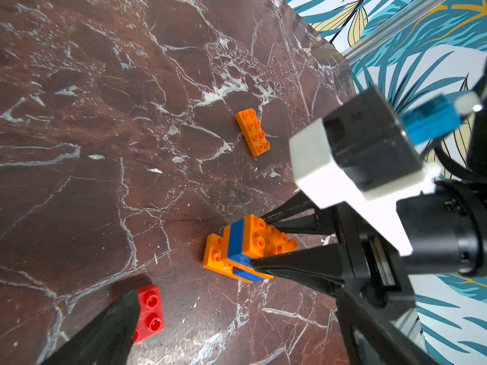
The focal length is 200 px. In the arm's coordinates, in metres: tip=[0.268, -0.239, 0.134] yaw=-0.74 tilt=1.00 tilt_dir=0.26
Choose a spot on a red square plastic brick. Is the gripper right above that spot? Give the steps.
Red square plastic brick: at (151, 322)
Where the gripper would land: (150, 277)
Error right in the picture: about -0.003 m
Error up in the picture: about -0.029 m
Picture right, in the arm's axes = (cos(yaw), sin(yaw)) = (cos(-0.74), sin(-0.74)) = (0.738, -0.674)
Picture up, in the arm's axes = (-sin(yaw), cos(yaw)) = (0.674, 0.738)
Move = error right * picture right + error up * picture up = -0.003 * (0.738, -0.674) + (-0.029) * (0.674, 0.738) = (-0.022, -0.019) m
Target = tip + move = (0.268, -0.239) + (-0.022, -0.019) = (0.246, -0.258) m
Length of the move = sqrt((-0.022)^2 + (-0.019)^2) = 0.029 m
Lined up (within 0.02 m)? 0.029 >= 0.02, so no
